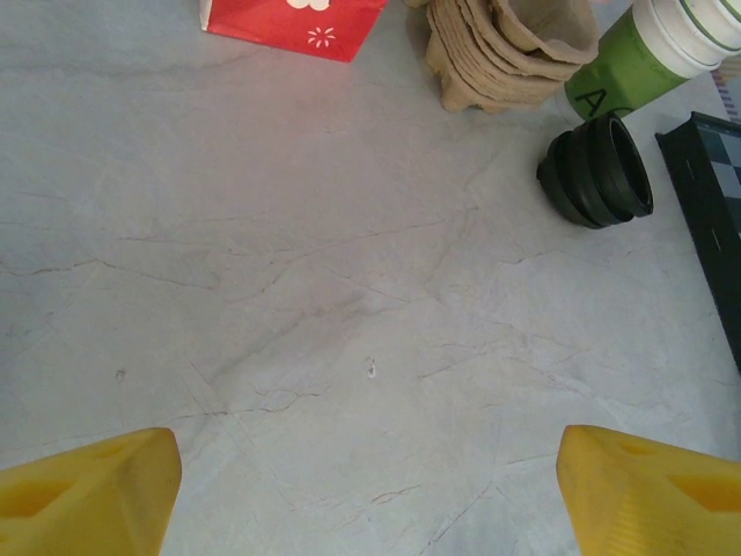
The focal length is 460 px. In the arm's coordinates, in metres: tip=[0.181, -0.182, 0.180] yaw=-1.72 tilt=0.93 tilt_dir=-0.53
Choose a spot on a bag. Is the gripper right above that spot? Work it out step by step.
Bag: at (320, 28)
Spot straight below the gripper: (222, 460)
Gap right in the image: about 0.028 m
Gap up in the image: about 0.277 m
Image right, in the arm's axes = (cos(yaw), sin(yaw)) = (cos(-1.72), sin(-1.72)) = (-0.149, -0.989)
Image up, in the arm's axes = (-sin(yaw), cos(yaw)) = (0.989, -0.149)
Move = gap right * image right + gap up * image up = 0.028 * (-0.149, -0.989) + 0.277 * (0.989, -0.149) = (0.270, -0.069) m
Target = tip + move = (0.181, -0.182) + (0.270, -0.069) = (0.451, -0.251) m
Length of the move = sqrt(0.270^2 + (-0.069)^2) = 0.279 m
Lined up (within 0.02 m)? 0.279 >= 0.02, so no
